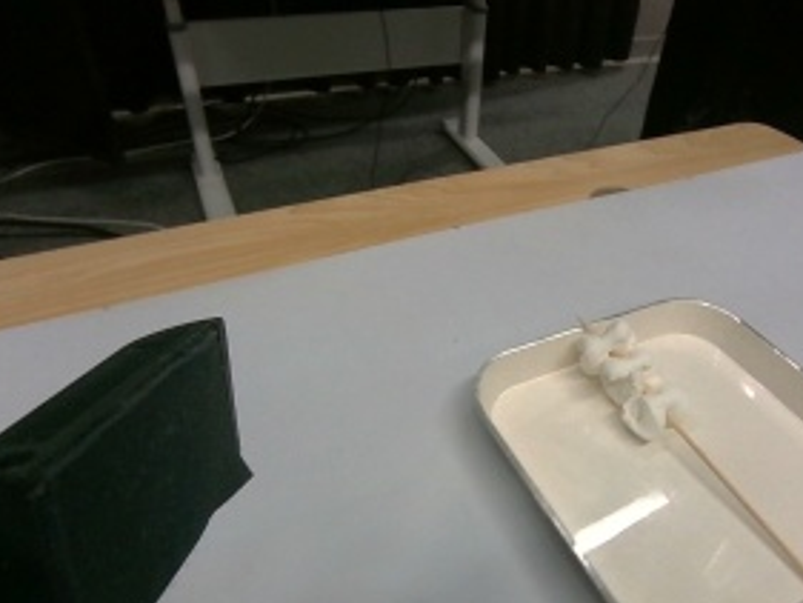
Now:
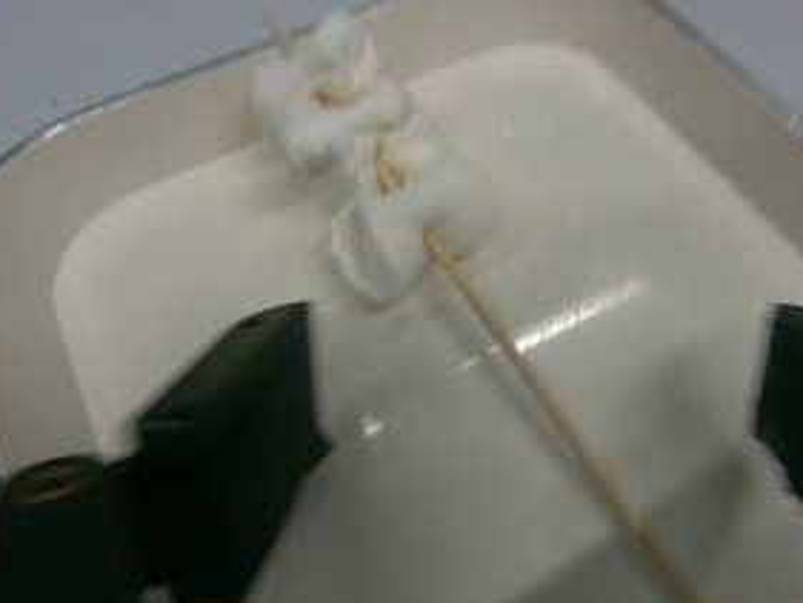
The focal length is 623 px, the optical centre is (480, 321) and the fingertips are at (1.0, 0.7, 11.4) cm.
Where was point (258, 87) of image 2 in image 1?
[590, 346]
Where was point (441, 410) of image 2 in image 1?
[679, 486]
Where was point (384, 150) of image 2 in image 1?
[643, 377]
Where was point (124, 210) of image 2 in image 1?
[512, 391]
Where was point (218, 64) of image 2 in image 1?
[556, 333]
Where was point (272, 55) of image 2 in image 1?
[582, 332]
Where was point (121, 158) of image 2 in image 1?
[517, 369]
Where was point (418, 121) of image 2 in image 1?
[654, 367]
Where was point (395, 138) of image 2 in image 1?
[646, 373]
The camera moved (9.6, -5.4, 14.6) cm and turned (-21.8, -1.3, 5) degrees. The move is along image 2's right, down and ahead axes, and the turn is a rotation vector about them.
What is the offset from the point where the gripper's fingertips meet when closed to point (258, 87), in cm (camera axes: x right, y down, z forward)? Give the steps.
Match in image 1: (590, 346)
Lens distortion: small
With the camera's turn undone = (590, 346) rotated by (21.8, 1.3, -5) degrees = (603, 89)
Parallax in x = 603 - 258 = 345 px
Pixels from centre = 603 - 480 = 123 px
Depth = (focal length × move right - pixels from centre × move ahead) / parallax = (623 × 9.6 - 123 × 14.6) / 345 = (5980.8 - 1795.8) / 345 = 4185 / 345 = 12.1 cm
Right of the camera = (x - centre x) × depth / focal length = (258 - 480) × 12.1 / 623 = -4.3 cm
Down from the camera = (y - centre y) × depth / focal length = (87 - 321) × 12.1 / 623 = -4.5 cm
Offset = (right, down, depth) - fingertips = (-4.3, -4.5, 12.1) - (1.0, 0.7, 11.4) = (-5.3, -5.2, 0.7) cm
Would the fingertips close on that exact spot? no
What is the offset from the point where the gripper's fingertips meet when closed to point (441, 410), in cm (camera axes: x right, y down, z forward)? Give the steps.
Match in image 1: (679, 486)
Lens distortion: small
With the camera's turn undone = (679, 486) rotated by (21.8, 1.3, -5) degrees = (694, 227)
Parallax in x = 694 - 441 = 253 px
Pixels from centre = 694 - 480 = 214 px
Depth = (focal length × move right - pixels from centre × move ahead) / parallax = (623 × 9.6 - 214 × 14.6) / 253 = (5980.8 - 3124.4) / 253 = 2856.4 / 253 = 11.3 cm
Right of the camera = (x - centre x) × depth / focal length = (441 - 480) × 11.3 / 623 = -0.7 cm
Down from the camera = (y - centre y) × depth / focal length = (410 - 321) × 11.3 / 623 = 1.6 cm
Offset = (right, down, depth) - fingertips = (-0.7, 1.6, 11.3) - (1.0, 0.7, 11.4) = (-1.7, 0.9, -0.1) cm
Would the fingertips close on that exact spot? yes
